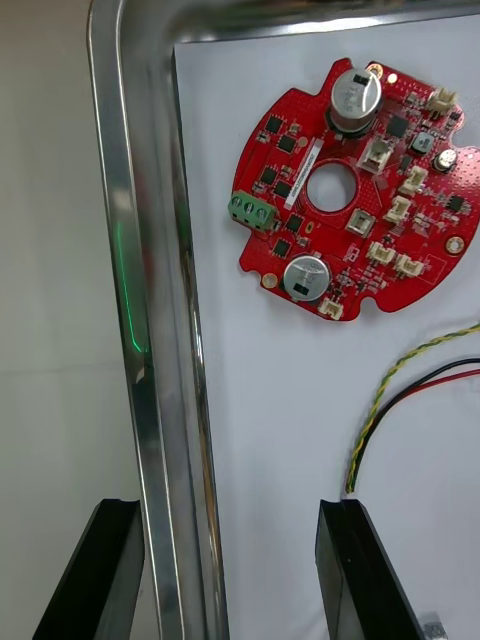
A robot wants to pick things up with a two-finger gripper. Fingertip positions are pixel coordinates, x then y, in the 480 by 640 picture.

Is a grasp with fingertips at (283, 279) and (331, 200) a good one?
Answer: No

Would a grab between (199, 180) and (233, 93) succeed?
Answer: No

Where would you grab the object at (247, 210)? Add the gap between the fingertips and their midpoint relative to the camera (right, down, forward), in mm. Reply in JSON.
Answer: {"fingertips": [[233, 253], [272, 172]], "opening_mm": 34, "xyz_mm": [8, -41, 151]}

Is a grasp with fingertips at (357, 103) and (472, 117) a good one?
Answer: No

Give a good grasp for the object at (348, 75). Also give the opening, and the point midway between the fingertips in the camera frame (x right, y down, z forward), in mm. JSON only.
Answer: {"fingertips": [[298, 99], [406, 119]], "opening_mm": 38, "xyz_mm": [42, -75, 139]}

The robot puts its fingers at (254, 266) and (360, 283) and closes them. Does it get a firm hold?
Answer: Yes

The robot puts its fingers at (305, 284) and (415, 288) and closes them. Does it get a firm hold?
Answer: No

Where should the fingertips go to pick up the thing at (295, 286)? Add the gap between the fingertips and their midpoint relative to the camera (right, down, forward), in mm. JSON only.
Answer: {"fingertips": [[258, 275], [355, 276]], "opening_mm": 36, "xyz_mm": [28, -16, 149]}

